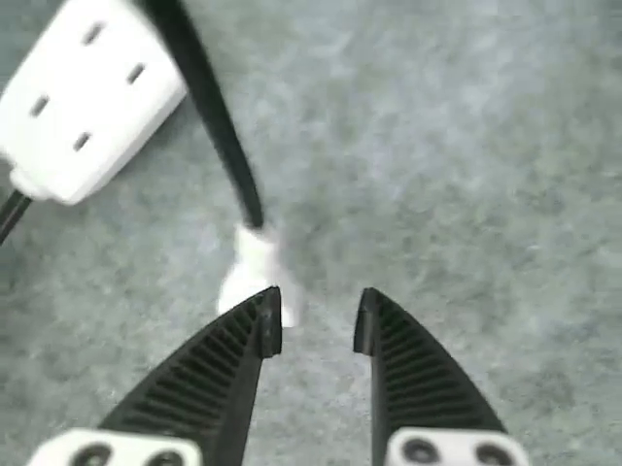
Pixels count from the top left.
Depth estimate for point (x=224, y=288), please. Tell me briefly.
Roughly 14.8 cm from the viewpoint.
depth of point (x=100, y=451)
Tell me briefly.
7.0 cm or so.
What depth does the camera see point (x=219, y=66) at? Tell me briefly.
12.2 cm from the camera.
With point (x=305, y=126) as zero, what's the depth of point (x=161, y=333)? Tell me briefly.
2.8 cm.
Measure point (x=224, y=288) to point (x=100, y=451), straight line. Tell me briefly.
Roughly 8.0 cm.
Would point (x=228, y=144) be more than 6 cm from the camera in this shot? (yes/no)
yes
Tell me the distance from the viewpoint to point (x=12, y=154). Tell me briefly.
11.0 cm or so.
